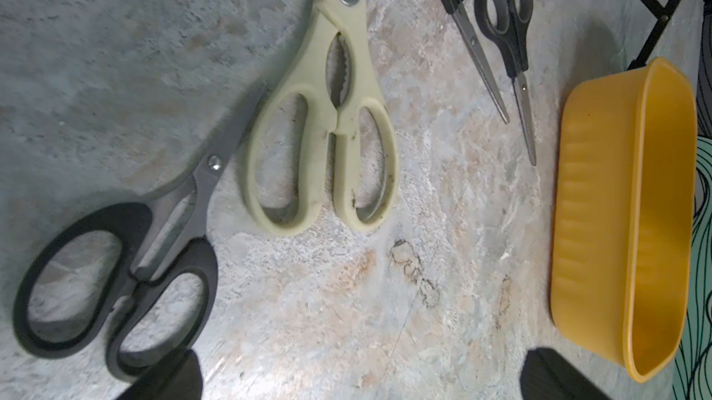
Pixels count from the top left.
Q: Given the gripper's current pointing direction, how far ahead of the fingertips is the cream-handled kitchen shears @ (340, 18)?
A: About 0.116 meters.
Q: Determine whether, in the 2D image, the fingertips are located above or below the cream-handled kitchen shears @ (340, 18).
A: Below.
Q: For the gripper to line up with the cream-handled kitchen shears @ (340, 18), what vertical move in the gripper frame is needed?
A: 0.070 meters up.
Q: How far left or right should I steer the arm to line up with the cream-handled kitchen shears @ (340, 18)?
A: 0.010 meters left.
